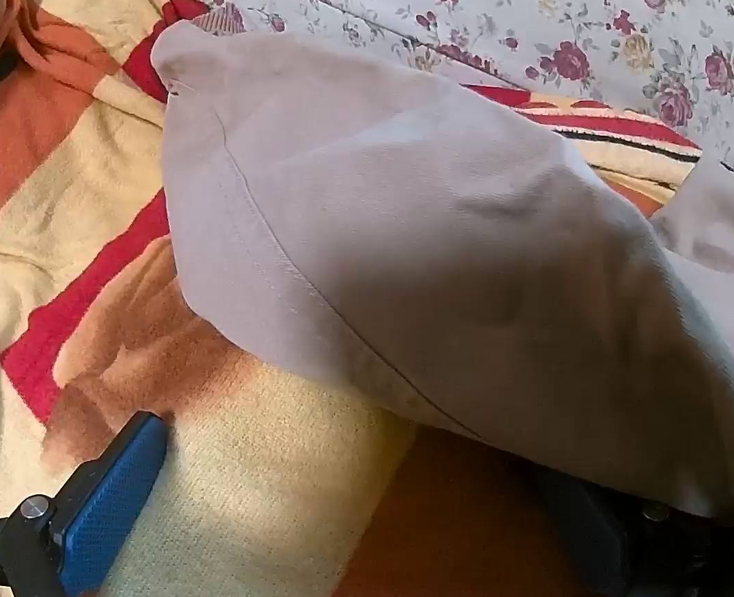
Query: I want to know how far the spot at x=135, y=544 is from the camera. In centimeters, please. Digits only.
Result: 7.9
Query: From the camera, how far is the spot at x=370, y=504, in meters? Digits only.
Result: 0.095
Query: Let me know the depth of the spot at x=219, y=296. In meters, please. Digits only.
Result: 0.118
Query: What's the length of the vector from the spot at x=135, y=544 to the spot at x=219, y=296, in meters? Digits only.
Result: 0.073
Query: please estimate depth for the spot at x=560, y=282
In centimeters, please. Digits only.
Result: 7.0
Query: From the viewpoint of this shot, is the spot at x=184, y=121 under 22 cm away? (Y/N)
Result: Y
